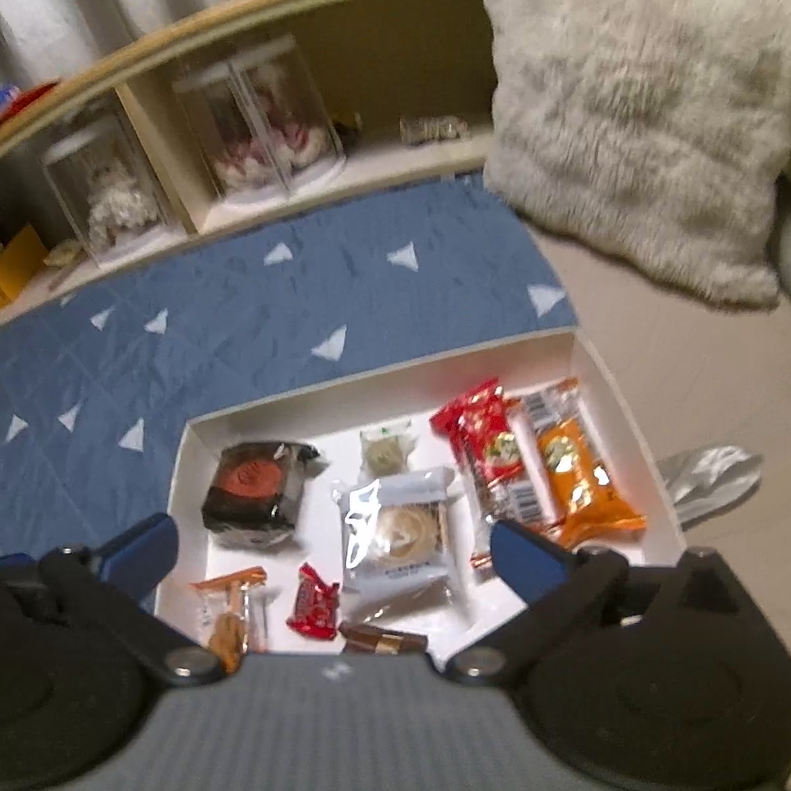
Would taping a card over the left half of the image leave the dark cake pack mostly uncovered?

no

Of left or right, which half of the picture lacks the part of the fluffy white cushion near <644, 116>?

left

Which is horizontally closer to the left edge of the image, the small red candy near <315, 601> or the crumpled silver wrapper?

the small red candy

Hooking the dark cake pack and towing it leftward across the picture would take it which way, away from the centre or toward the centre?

away from the centre

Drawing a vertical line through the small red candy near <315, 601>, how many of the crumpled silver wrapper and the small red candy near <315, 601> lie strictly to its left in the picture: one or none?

none

